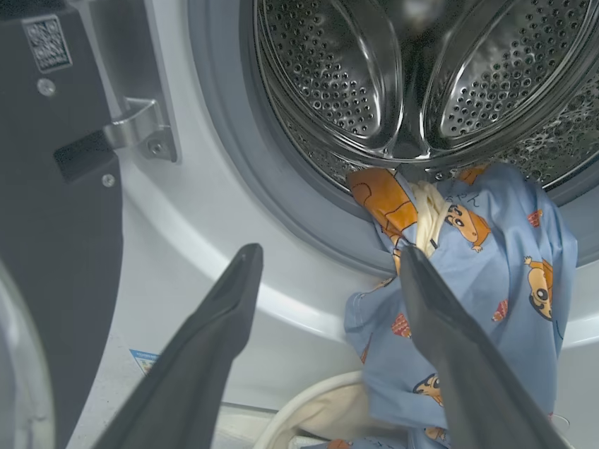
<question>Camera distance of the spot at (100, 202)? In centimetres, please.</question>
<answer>20.6 centimetres</answer>
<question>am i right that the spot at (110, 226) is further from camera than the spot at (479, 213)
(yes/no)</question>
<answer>No</answer>
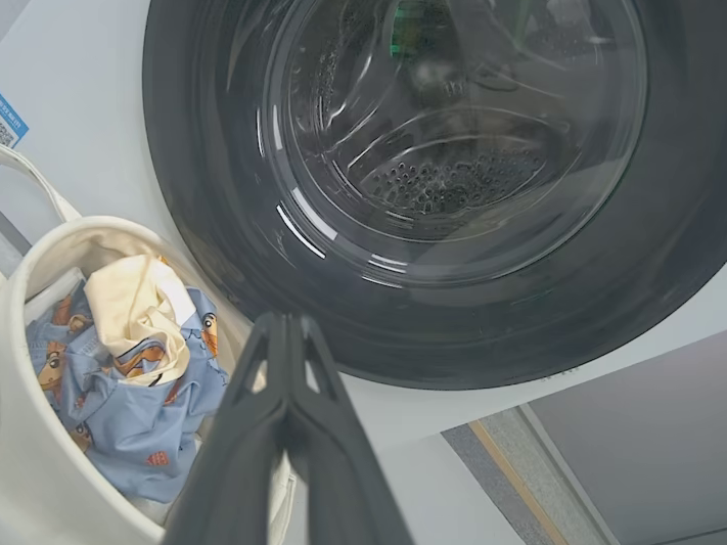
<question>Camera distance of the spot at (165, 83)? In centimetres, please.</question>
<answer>41.0 centimetres</answer>
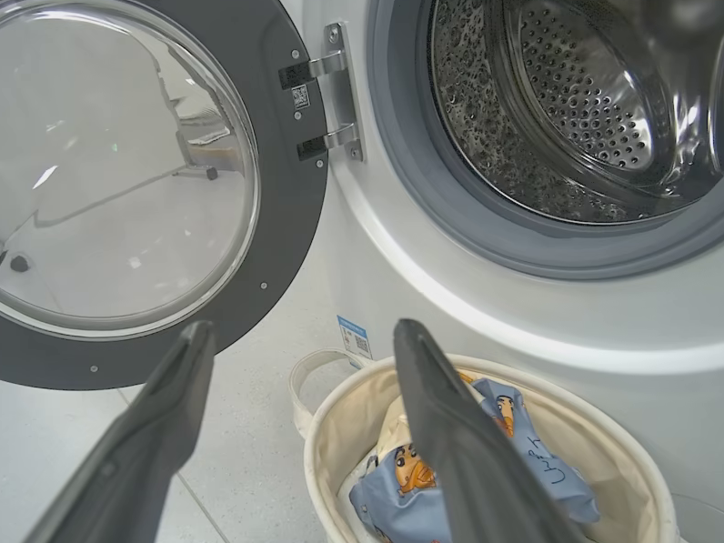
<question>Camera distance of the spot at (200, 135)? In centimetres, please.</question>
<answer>42.5 centimetres</answer>
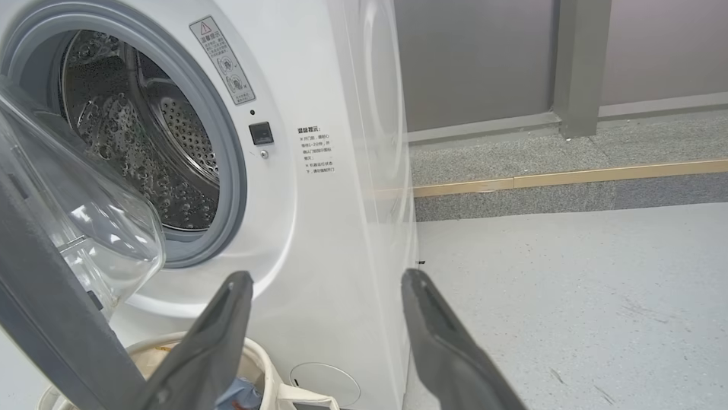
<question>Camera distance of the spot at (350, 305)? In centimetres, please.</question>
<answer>48.6 centimetres</answer>
